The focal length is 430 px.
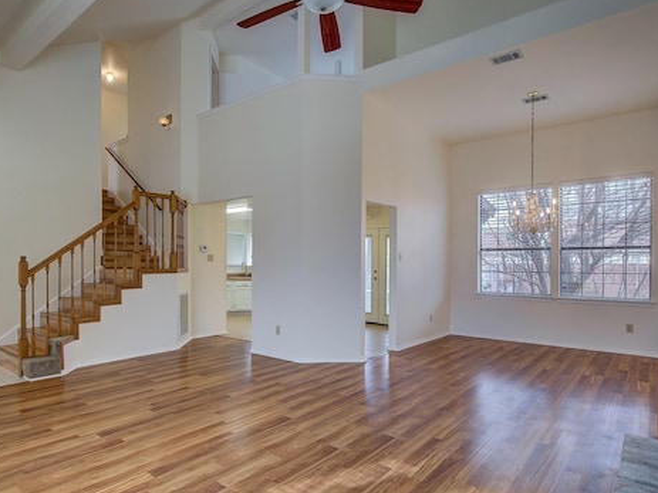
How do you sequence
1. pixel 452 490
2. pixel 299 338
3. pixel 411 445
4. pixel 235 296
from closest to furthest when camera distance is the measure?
pixel 452 490, pixel 411 445, pixel 299 338, pixel 235 296

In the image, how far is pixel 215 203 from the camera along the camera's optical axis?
21.7 feet

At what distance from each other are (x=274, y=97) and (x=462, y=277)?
4.30 meters

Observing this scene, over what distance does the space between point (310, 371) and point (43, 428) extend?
106 inches

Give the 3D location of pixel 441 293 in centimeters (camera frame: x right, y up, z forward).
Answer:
(183, -79, 735)

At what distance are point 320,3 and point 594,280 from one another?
558 centimetres

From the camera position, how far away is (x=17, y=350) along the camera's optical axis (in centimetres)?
460

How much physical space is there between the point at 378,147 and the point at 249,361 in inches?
127

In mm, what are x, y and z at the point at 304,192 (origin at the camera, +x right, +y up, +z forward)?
(-318, 663, 5327)

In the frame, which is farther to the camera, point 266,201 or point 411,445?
point 266,201

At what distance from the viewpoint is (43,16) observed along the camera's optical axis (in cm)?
398

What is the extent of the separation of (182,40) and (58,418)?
559 centimetres

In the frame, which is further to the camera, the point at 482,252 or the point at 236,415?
the point at 482,252

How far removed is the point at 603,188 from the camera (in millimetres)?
6503

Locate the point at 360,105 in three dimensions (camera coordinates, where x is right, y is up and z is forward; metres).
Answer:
(0.36, 1.73, 5.43)

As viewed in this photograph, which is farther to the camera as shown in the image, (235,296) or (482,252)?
(235,296)

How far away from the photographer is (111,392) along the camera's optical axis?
386 cm

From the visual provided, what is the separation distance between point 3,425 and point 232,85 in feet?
20.8

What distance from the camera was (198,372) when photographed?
15.2 feet

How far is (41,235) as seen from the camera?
214 inches

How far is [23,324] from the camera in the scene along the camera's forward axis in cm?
433

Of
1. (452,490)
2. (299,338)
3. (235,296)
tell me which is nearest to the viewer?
(452,490)

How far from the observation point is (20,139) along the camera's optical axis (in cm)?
530
